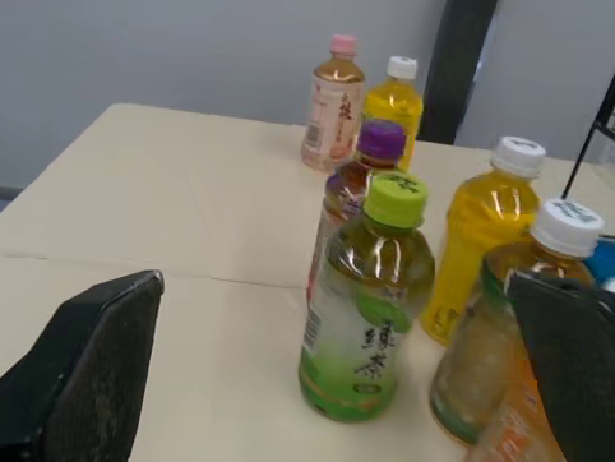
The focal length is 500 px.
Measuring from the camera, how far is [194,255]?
1.432 ft

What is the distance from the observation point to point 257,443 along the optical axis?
0.948 ft

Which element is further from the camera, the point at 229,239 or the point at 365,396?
the point at 229,239

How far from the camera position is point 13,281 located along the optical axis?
37.6 centimetres

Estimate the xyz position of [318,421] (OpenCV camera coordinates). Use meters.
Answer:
(0.006, 0.118, 0.308)

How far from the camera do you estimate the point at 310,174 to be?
60.7 cm

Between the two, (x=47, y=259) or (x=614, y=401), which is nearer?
(x=614, y=401)

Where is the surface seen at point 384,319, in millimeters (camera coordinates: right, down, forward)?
(39, 45, 257)

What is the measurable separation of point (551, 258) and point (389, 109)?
0.941 feet

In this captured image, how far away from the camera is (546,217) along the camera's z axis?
24.5 centimetres

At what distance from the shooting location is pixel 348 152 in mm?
613

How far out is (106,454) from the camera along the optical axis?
70 millimetres

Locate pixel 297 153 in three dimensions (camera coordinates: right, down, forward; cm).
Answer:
(-1.3, -9.9, 65.1)

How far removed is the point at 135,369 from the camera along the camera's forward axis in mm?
84

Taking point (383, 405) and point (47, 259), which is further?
point (47, 259)

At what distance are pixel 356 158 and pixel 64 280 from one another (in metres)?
0.244

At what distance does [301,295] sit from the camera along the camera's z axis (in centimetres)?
41.0

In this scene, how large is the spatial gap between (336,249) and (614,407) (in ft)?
0.635

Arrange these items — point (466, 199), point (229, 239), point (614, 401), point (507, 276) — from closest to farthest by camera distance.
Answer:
point (614, 401) → point (507, 276) → point (466, 199) → point (229, 239)

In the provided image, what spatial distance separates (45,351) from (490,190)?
0.305 meters

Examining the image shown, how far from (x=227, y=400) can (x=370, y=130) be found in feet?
0.622

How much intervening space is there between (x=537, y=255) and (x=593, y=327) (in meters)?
0.192

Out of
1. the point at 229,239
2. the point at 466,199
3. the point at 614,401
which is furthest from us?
the point at 229,239
